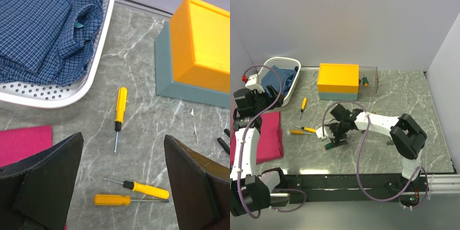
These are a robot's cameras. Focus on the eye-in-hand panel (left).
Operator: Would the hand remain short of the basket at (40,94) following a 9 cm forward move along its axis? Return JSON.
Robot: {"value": true}
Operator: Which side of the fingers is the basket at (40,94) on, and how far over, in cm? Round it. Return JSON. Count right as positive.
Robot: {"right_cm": -17}
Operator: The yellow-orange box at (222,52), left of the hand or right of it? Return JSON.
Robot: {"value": "right"}
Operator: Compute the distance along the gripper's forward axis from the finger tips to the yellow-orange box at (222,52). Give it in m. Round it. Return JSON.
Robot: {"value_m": 0.25}
